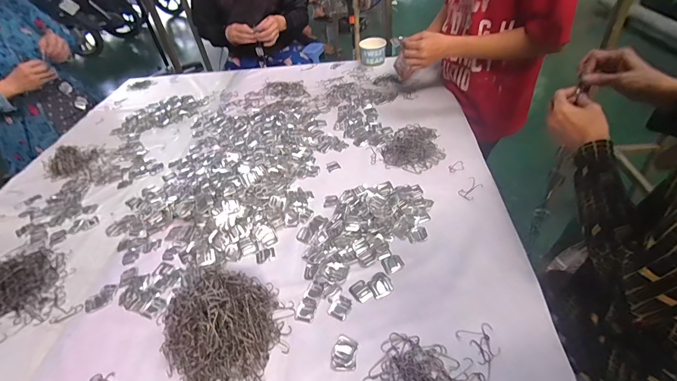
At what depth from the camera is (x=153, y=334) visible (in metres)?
0.55

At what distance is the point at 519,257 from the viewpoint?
0.56 meters

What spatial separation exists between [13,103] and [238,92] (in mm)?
709

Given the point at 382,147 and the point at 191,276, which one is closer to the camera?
the point at 191,276

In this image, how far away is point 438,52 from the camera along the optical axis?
802 mm

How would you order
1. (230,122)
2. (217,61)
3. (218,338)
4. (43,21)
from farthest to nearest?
(217,61) > (43,21) > (230,122) > (218,338)

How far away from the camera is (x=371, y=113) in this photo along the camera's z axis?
0.98 m

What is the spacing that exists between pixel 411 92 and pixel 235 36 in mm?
697

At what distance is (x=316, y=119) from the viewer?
3.217 ft

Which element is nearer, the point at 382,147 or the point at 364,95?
the point at 382,147

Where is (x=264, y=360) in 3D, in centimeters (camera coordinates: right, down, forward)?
(-10.7, 24.5, 50.2)

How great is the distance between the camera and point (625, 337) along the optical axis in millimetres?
495

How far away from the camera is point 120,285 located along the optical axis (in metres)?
0.63

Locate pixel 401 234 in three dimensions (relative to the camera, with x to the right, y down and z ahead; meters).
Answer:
(0.118, 0.082, 0.636)

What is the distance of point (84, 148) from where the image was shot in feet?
3.29

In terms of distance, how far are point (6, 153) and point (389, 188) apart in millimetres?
1414

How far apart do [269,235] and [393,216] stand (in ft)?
0.81

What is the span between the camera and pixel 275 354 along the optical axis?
506mm

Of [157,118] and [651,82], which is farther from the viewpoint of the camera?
[157,118]

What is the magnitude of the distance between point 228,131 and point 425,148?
1.814 ft

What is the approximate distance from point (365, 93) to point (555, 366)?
33.27 inches

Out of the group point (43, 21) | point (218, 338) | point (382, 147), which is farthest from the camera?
point (43, 21)

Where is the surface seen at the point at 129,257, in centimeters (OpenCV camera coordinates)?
(-40.9, 13.1, 68.3)
